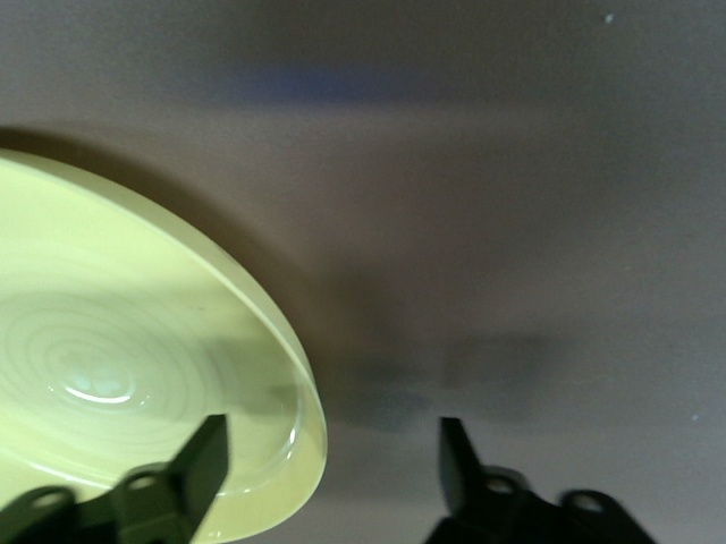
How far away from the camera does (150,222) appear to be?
0.113m

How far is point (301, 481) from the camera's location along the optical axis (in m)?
0.168

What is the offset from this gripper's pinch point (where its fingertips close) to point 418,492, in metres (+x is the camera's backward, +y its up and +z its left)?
(-0.022, -0.034, -0.033)

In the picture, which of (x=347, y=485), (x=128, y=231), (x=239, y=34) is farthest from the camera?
(x=347, y=485)

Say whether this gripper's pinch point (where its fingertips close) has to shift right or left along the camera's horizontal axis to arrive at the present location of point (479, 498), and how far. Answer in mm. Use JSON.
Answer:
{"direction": "right", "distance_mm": 38}

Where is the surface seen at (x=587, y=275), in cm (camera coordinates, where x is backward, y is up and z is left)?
(-12.3, -0.1, -6.2)

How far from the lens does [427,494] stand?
0.186m

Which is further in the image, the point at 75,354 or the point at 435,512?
the point at 435,512

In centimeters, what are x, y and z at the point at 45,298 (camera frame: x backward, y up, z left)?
(-14.1, -0.8, 10.4)

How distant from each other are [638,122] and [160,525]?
0.447ft

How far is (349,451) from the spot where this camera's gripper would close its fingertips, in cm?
1.7

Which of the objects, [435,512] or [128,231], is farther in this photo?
[435,512]

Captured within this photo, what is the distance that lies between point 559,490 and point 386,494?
71 mm

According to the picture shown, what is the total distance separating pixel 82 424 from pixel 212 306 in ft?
0.310

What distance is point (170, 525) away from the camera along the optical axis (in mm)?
88

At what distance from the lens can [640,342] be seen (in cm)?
13.4

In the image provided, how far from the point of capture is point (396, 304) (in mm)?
135

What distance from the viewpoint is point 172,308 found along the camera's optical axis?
0.138 m

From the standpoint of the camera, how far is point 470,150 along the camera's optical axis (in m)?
0.108

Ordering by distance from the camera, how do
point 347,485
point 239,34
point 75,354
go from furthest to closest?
point 347,485 → point 75,354 → point 239,34

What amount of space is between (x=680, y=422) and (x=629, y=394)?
2.4cm

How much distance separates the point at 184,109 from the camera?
10.8 centimetres

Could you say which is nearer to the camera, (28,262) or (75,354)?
(28,262)

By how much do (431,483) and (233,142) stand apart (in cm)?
15.3

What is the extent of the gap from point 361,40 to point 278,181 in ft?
0.132

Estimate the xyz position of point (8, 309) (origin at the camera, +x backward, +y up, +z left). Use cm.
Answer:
(-14.5, -1.2, 11.9)

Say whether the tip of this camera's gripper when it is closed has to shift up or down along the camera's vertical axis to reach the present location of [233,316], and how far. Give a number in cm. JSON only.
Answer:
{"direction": "up", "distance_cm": 4.6}
